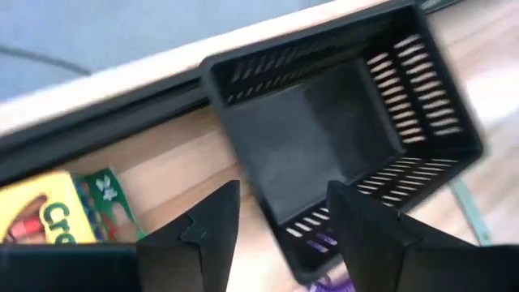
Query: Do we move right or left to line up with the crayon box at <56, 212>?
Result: Easy: left.
